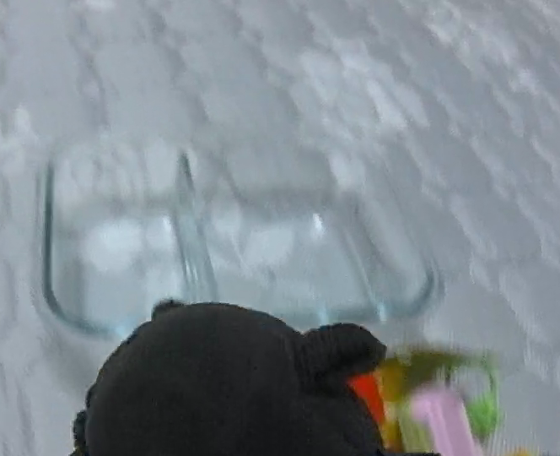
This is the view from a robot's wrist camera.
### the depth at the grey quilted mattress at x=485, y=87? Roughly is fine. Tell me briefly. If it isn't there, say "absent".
Its depth is about 0.60 meters.

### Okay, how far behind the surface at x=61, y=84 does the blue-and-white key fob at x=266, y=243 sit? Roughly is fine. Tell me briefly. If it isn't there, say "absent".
absent

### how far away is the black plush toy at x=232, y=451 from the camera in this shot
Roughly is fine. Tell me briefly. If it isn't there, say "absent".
It's 0.12 meters away.

